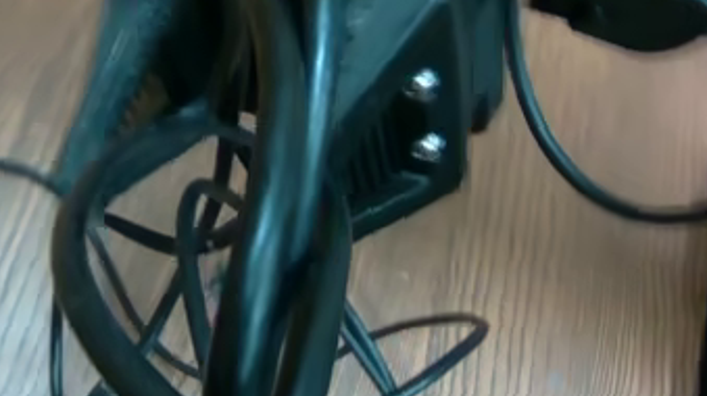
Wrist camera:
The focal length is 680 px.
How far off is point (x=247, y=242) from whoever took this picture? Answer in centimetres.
8.4 cm
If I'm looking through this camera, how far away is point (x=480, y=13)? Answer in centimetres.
17.5 cm
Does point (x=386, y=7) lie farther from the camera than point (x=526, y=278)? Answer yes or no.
no
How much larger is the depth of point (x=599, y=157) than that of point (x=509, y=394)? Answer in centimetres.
10.8 cm
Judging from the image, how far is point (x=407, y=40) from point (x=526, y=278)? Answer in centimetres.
35.7 cm
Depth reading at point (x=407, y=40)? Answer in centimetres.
15.2 cm
